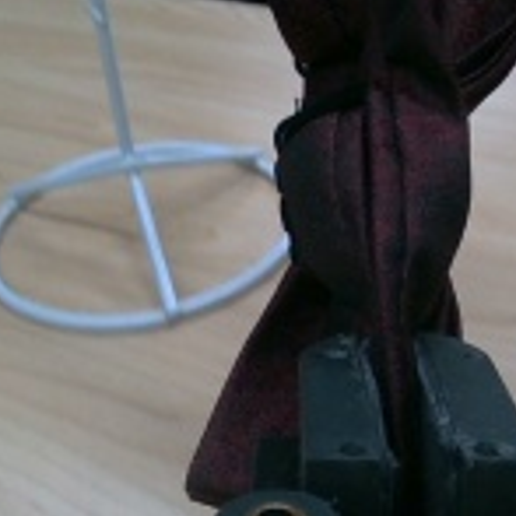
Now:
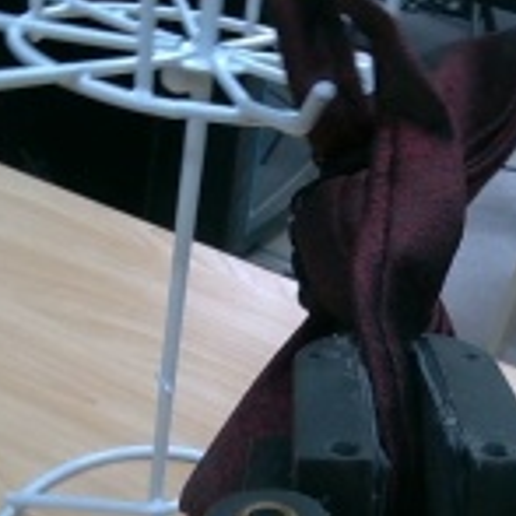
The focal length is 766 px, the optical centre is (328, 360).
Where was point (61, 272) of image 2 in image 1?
[71, 38]
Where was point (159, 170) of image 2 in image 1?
hidden
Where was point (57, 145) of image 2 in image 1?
hidden
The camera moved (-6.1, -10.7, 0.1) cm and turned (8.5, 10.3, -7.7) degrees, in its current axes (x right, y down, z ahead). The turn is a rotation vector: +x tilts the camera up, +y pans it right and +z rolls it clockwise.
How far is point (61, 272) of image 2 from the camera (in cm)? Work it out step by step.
In image 1: (71, 38)
Lens distortion: small
Without the rotation = (71, 38) rotated by (-8.5, -10.3, 7.7) degrees = (-34, 106)
Disparity in y = 106 - 272 = -166 px
Pixels from centre = 106 - 360 = -254 px
Depth = (focal length * move down - pixels from centre * move ahead) / disparity = (766 * (-10.7) - (-254) * 0.1) / (-166) = (-8196.2 - (-25.4)) / (-166) = -8170.8 / (-166) = 49.2 cm
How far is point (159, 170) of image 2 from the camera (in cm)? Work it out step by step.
In image 1: hidden, so can't triangulate
Depth by eye ≈ 140.7 cm
